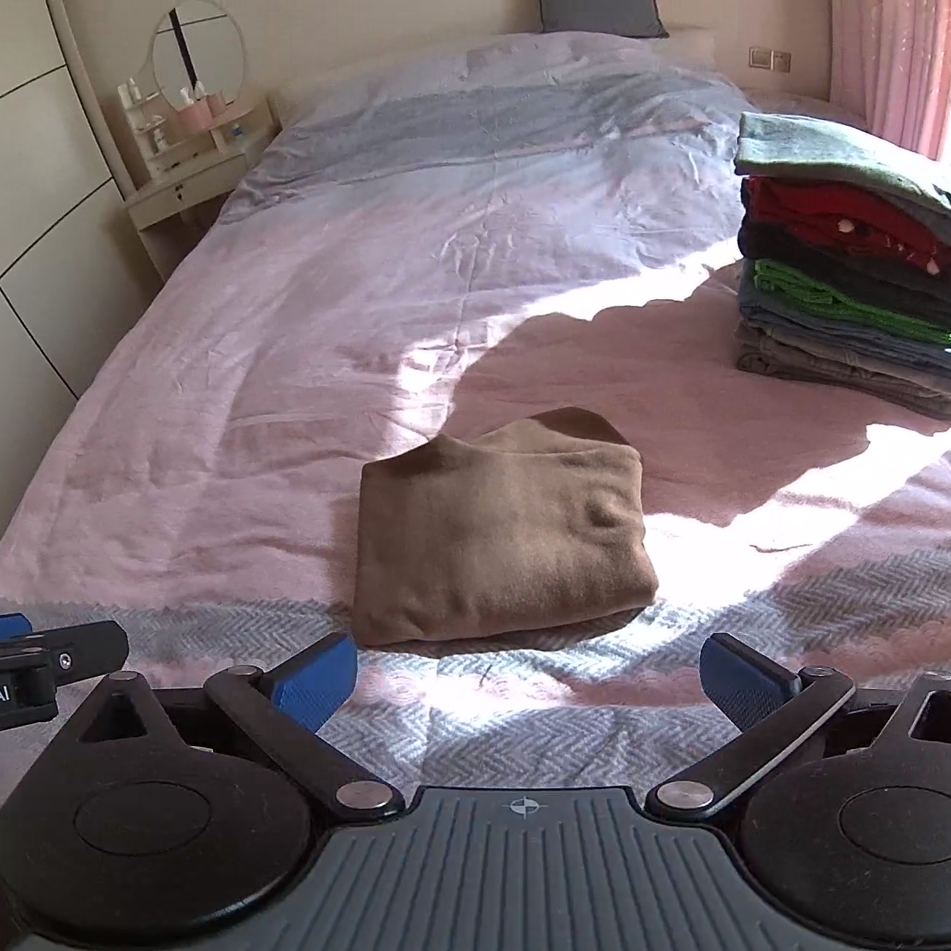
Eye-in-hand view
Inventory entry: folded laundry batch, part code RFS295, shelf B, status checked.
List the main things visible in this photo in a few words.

Bed, folded clothes, dressing table, mirror, curtain, pillow, gripper

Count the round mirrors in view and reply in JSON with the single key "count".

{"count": 1}

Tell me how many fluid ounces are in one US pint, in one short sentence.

One US pint contains 16 US fluid ounces.

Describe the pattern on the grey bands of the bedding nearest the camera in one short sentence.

The grey bands have a zigzag herringbone pattern.

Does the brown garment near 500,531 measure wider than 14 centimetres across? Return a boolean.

true

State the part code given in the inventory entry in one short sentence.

The part code is RFS295.

